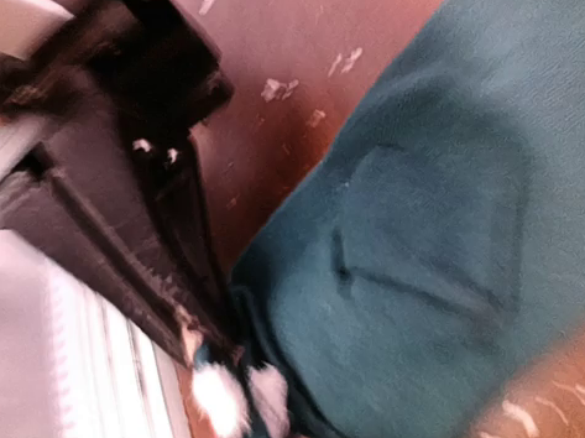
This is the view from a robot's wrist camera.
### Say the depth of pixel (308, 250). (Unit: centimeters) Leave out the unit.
12.9

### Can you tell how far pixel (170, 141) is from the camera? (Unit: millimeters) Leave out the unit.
146

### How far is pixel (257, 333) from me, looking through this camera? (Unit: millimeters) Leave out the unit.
133

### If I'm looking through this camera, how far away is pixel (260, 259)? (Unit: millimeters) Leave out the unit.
143

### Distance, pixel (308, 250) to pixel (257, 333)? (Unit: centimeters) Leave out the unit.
3.2

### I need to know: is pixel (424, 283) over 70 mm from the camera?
yes

